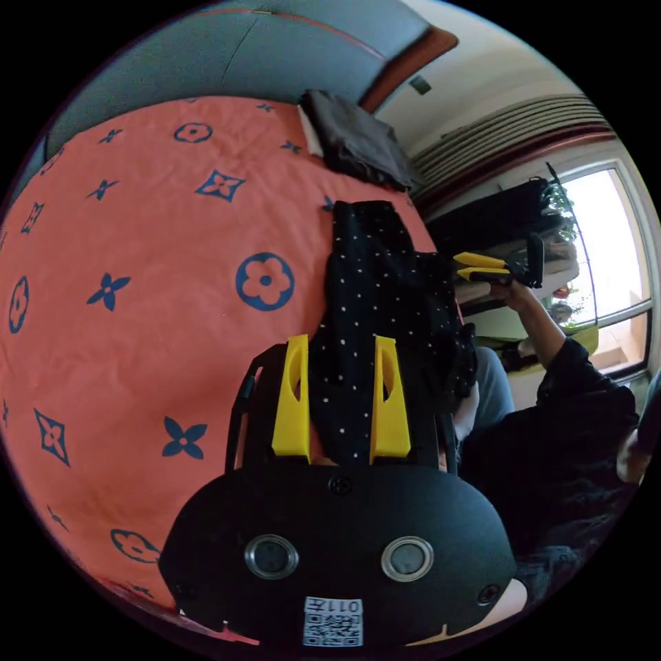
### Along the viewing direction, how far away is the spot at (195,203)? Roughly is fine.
Approximately 8 in.

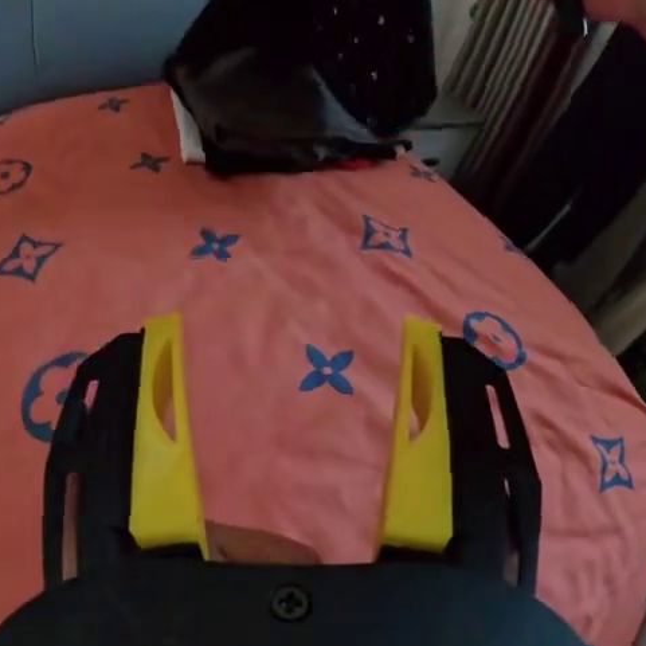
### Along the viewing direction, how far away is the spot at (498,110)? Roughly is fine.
Approximately 55 in.

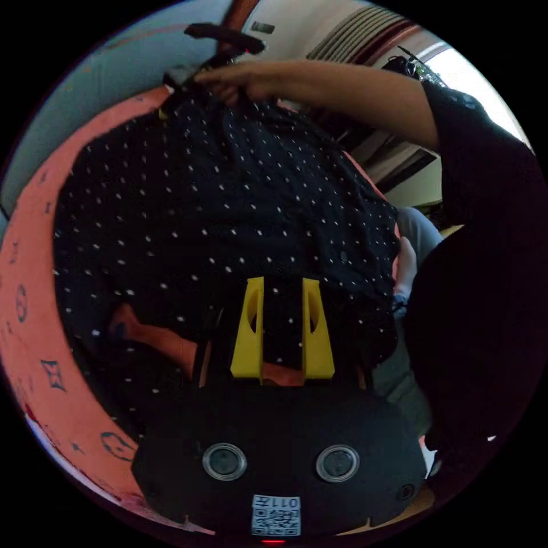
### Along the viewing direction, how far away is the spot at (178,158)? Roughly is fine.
Approximately 6 in.

